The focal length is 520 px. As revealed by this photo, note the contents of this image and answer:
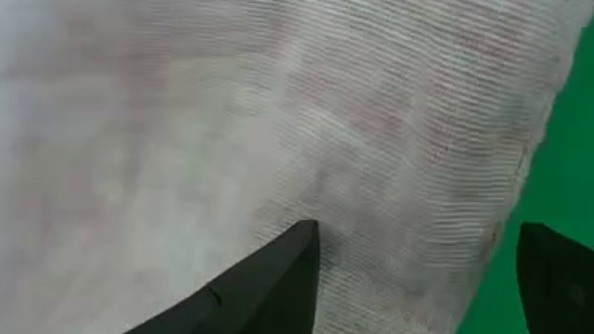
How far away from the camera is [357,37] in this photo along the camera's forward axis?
115 millimetres

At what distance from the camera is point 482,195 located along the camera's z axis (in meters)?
0.108

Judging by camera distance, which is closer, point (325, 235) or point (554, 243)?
point (554, 243)

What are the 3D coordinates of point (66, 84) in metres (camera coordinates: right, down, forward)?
(-0.066, -0.024, 0.158)

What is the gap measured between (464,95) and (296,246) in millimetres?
47

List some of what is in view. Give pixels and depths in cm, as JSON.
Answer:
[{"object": "cloth", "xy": [158, 69], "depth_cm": 14.8}]

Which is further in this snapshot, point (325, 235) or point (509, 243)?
point (509, 243)

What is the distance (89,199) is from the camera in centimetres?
15.8

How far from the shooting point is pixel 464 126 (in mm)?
105

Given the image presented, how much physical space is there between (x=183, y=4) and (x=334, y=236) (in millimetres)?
73

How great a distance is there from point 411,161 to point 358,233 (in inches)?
0.78

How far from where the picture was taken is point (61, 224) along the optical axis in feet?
0.525

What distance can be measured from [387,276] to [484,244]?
2.2 cm

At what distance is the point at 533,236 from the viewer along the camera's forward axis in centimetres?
9.2

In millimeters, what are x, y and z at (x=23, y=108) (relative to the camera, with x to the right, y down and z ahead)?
(-80, -18, 163)

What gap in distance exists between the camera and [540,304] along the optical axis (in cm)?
8.8

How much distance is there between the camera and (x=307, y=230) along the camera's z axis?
0.330ft

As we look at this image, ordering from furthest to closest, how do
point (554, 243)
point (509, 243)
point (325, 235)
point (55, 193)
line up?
point (509, 243), point (55, 193), point (325, 235), point (554, 243)
